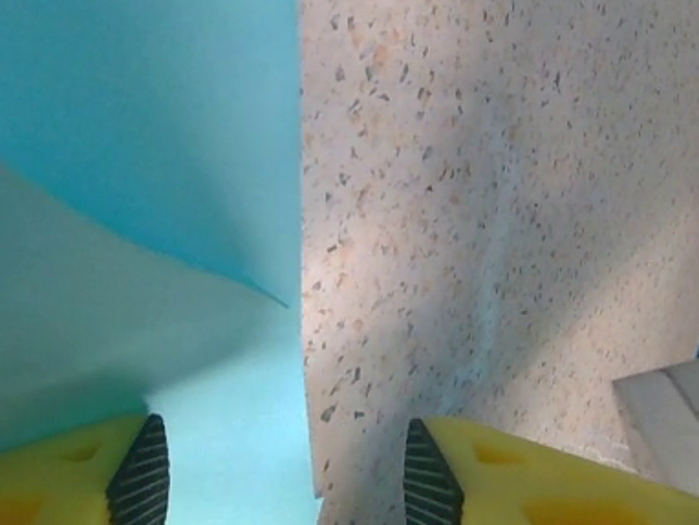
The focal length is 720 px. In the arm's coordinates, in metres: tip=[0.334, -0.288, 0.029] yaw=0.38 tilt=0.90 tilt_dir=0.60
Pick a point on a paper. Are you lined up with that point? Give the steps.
Paper: pixel (0, 117)
Spot straight below the gripper: (200, 406)
Offset right in the picture ≈ -0.024 m
Offset up in the picture ≈ 0.046 m
Picture right, in the arm's axes = (cos(yaw), sin(yaw)) = (cos(0.38), sin(0.38)) = (0.929, 0.371)
Picture up, in the arm's axes = (-sin(yaw), cos(yaw)) = (-0.371, 0.929)
Move = offset right × picture right + offset up × picture up = -0.024 × (0.929, 0.371) + 0.046 × (-0.371, 0.929) = (-0.039, 0.034) m
Target = tip + move = (0.334, -0.288) + (-0.039, 0.034) = (0.295, -0.254) m
Length of the move = √((-0.039)² + 0.034²) = 0.052 m
Lined up (within 0.02 m)? 0.052 ≥ 0.02, so no
